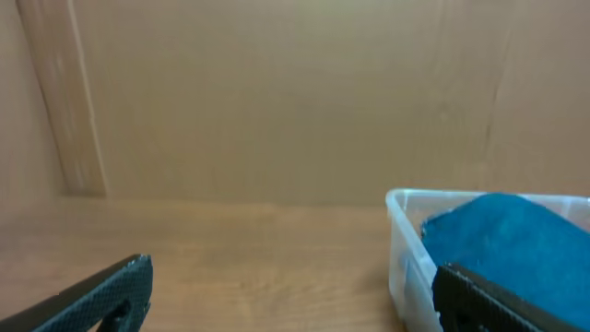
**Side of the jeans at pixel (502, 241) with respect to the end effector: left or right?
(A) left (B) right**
B

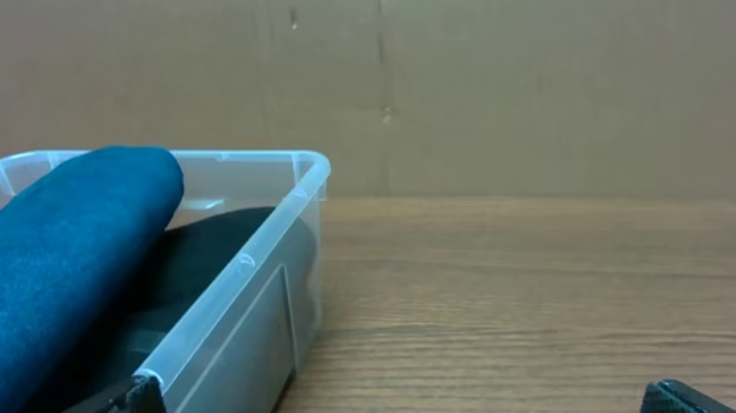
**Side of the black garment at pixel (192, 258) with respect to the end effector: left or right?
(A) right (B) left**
B

